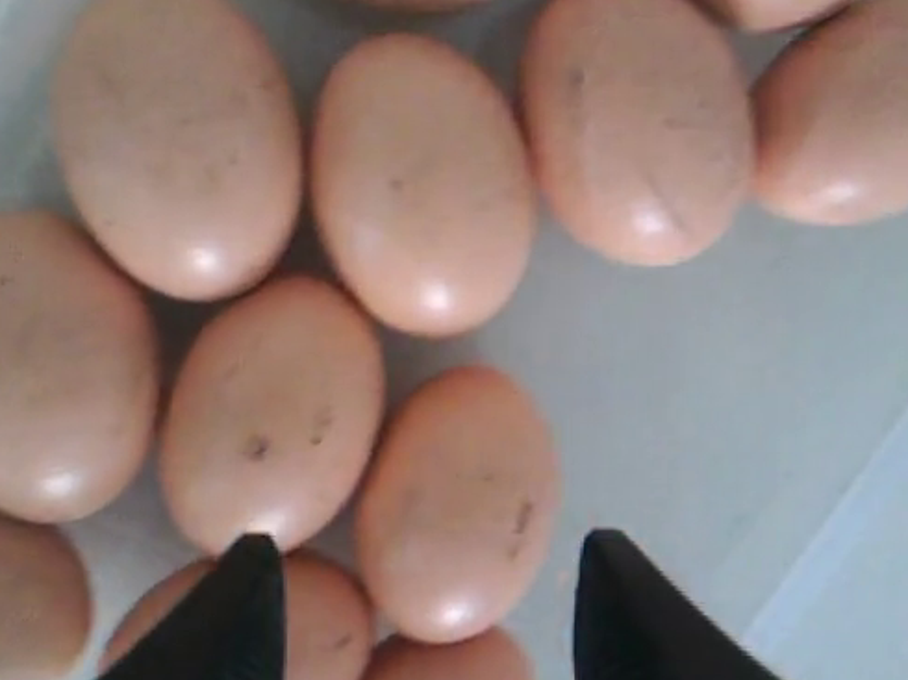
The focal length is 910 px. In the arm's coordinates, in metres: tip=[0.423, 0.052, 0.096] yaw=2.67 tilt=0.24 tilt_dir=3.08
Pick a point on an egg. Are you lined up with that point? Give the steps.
Egg: pixel (37, 360)
Going straight down, the gripper lands at: (362, 445)
Offset right in the picture ~ -0.056 m
Offset up in the picture ~ 0.019 m
Picture right, in the arm's axes = (cos(yaw), sin(yaw)) = (cos(2.67), sin(2.67)) = (-0.891, 0.454)
Picture up, in the arm's axes = (-sin(yaw), cos(yaw)) = (-0.454, -0.891)
Move = offset right * picture right + offset up * picture up = -0.056 * (-0.891, 0.454) + 0.019 * (-0.454, -0.891) = (0.041, -0.042) m
Target = tip + move = (0.423, 0.052) + (0.041, -0.042) = (0.464, 0.010) m
Distance to move = sqrt(0.041**2 + (-0.042)**2) = 0.059 m
Lined up (within 0.02 m)? 0.059 >= 0.02, so no
